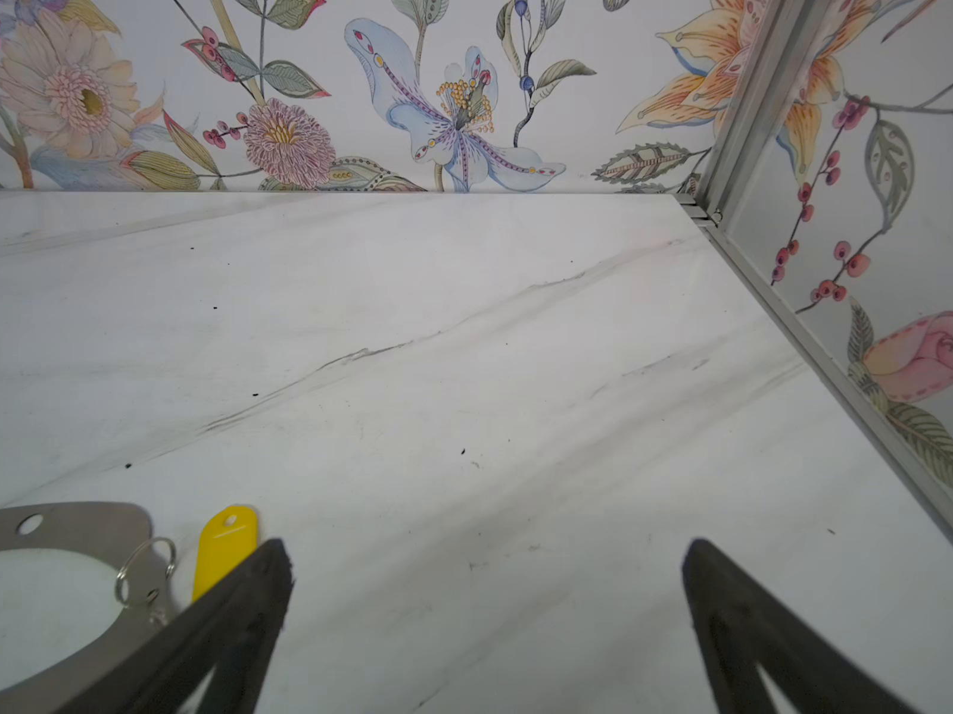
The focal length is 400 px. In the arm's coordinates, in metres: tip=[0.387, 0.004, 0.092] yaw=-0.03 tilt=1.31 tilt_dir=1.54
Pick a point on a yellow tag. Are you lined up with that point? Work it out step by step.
Yellow tag: at (226, 544)
Where the gripper would land, going straight down: (474, 657)
Error right in the image ~ -0.107 m
Error up in the image ~ 0.037 m
Image right, in the arm's axes = (cos(yaw), sin(yaw)) = (cos(-0.03), sin(-0.03)) = (1.000, -0.030)
Image up, in the arm's axes = (-sin(yaw), cos(yaw)) = (0.030, 1.000)
Move = error right * image right + error up * image up = -0.107 * (1.000, -0.030) + 0.037 * (0.030, 1.000) = (-0.106, 0.040) m
New position = tip + move = (0.387, 0.004) + (-0.106, 0.040) = (0.281, 0.044) m
Distance to move = sqrt((-0.106)**2 + 0.040**2) = 0.113 m
Lined up (within 0.02 m)? 0.113 >= 0.02, so no
